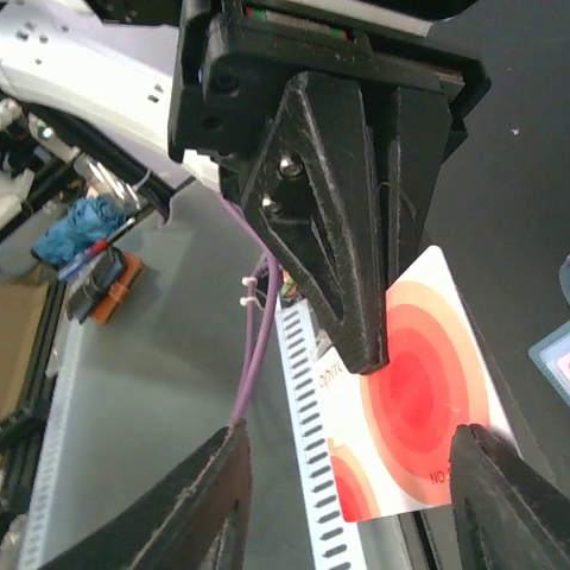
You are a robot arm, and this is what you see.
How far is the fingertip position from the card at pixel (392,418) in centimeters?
Around 3.0 cm to the card at pixel (392,418).
